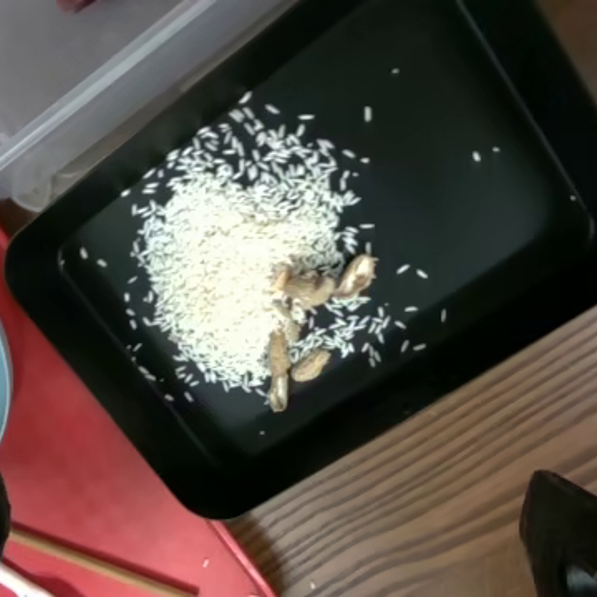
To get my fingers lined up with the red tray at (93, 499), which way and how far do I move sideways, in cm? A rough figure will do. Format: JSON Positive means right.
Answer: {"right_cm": -11}
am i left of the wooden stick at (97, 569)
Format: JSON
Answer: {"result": false}
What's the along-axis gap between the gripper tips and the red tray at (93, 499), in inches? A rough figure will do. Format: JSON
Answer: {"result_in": 7}
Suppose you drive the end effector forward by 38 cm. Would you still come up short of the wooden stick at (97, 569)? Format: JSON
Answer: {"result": false}
